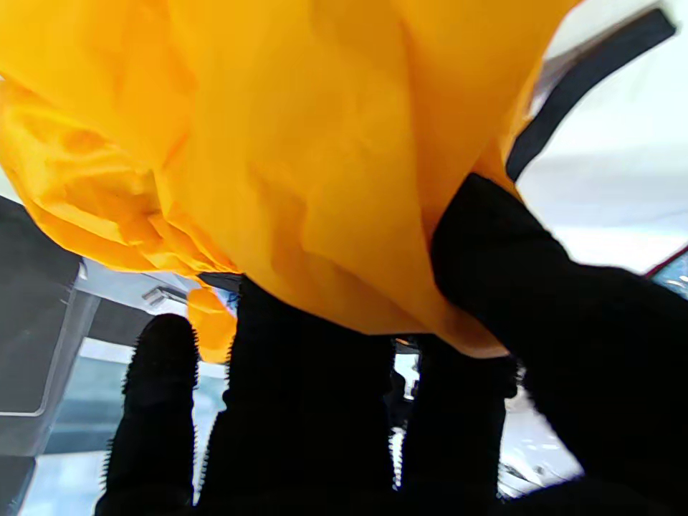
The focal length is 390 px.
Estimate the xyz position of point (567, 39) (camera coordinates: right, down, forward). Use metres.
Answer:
(0.113, -0.111, 0.193)

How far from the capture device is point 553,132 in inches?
10.19

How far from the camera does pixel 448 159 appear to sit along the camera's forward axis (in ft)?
0.27

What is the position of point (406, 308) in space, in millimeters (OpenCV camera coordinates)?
(13, 11, 83)

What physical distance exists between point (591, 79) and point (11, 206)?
60.0 centimetres

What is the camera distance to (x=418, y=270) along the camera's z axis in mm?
81

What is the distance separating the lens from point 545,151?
28.1 centimetres

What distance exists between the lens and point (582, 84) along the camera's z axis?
0.22m

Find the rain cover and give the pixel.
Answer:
(287, 165)

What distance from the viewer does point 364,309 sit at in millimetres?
84

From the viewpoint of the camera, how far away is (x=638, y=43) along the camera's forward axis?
0.19 meters

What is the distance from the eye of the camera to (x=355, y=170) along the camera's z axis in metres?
0.08
